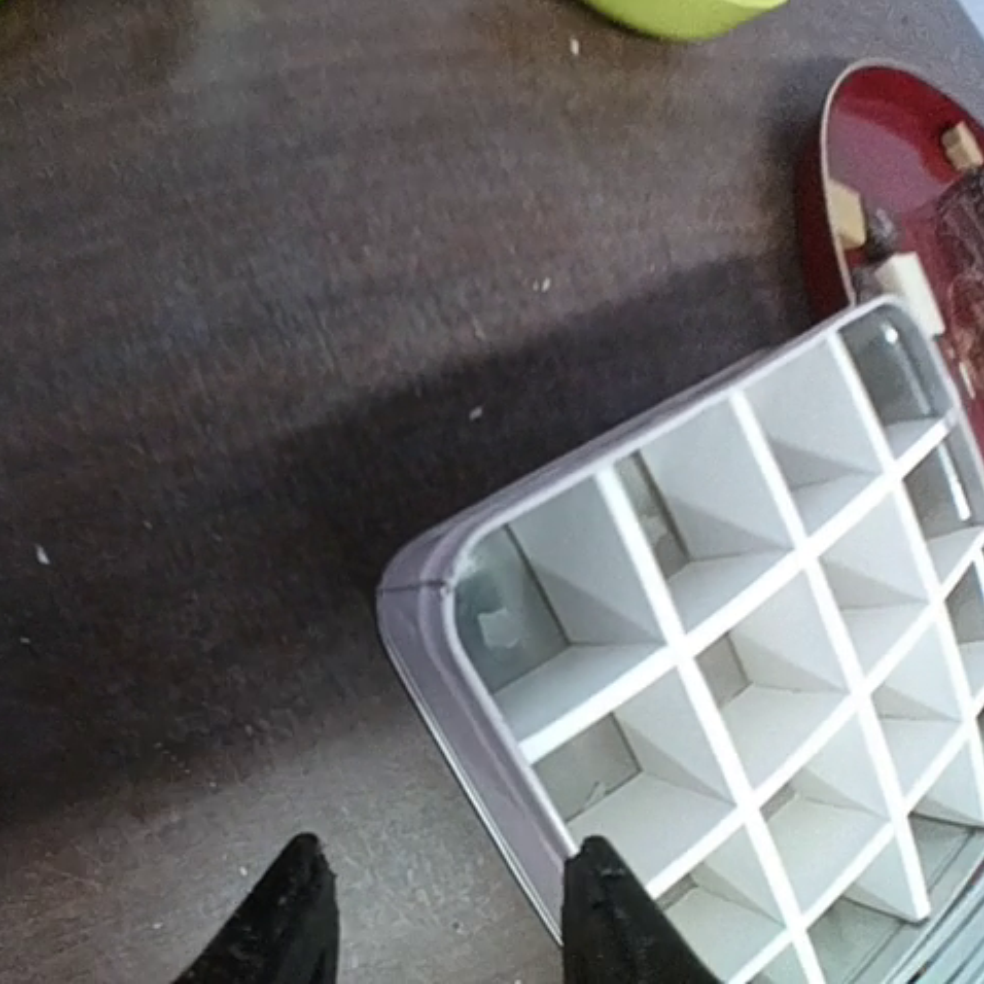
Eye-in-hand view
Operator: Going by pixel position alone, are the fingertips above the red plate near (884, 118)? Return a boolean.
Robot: false
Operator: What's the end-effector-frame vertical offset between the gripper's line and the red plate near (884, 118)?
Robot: 162 millimetres up
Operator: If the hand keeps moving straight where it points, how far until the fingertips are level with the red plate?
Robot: 275 millimetres
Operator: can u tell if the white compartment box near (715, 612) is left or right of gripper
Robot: right
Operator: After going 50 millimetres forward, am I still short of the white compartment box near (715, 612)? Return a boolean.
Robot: true
